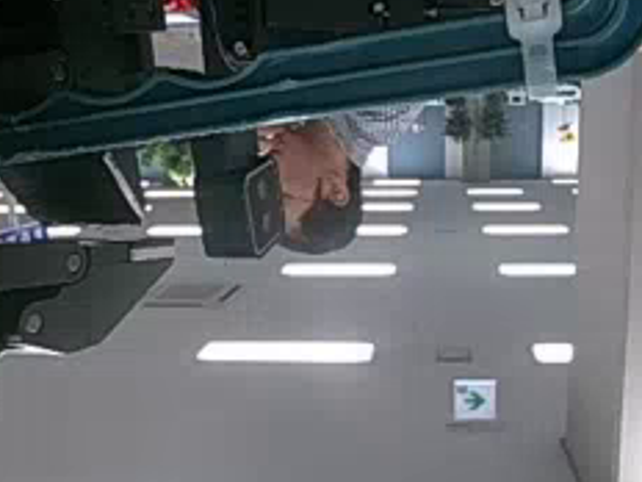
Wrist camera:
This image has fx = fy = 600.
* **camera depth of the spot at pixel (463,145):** 6.91 m
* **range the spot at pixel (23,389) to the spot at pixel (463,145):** 4.94 m
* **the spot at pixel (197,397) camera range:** 3.78 m
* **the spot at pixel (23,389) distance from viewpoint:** 4.14 m
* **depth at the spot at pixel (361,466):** 3.02 m
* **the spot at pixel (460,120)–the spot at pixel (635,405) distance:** 5.41 m
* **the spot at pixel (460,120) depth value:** 7.03 m
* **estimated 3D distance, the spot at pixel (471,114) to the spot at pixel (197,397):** 4.83 m
